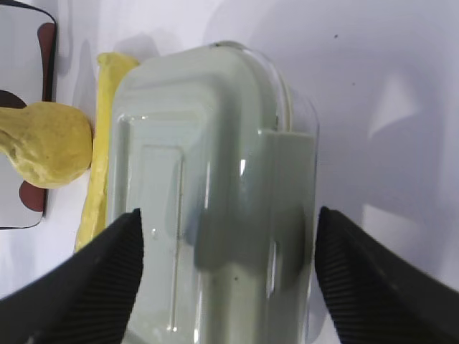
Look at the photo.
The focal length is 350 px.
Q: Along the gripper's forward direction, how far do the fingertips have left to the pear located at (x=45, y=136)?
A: 0.169 metres
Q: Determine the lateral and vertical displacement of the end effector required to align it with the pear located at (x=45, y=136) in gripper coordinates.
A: left by 0.142 metres, then down by 0.028 metres
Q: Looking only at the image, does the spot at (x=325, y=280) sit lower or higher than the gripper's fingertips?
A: lower
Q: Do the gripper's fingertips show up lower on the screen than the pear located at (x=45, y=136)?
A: yes
